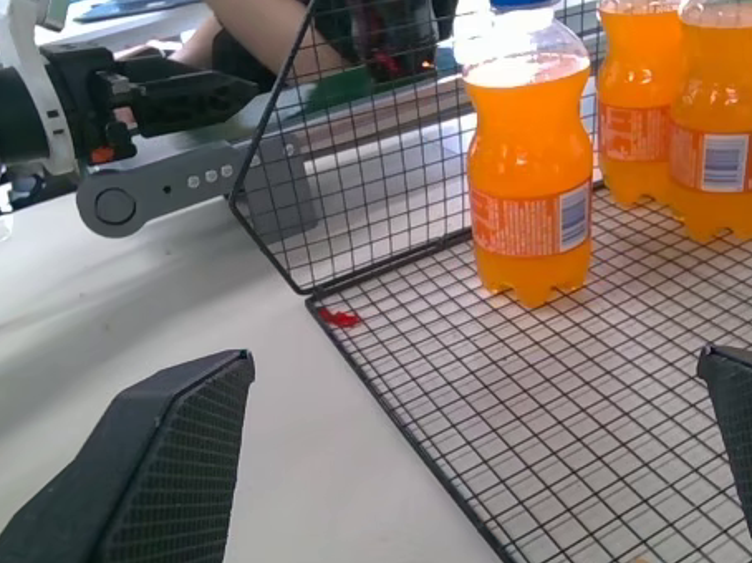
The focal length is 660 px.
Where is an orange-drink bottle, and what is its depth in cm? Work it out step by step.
Location: (525, 65)
Edges: (476, 136), (583, 128)
Span in the image = √((583 - 476)² + (136 - 128)²) = 107 px
True span ≈ 5.0 cm
Distance = focal length · true span / span in the image = 660 · 5.0 / 107 = 30.8 cm
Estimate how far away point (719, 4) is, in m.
0.317
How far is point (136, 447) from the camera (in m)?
0.068
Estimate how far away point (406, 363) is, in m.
0.325
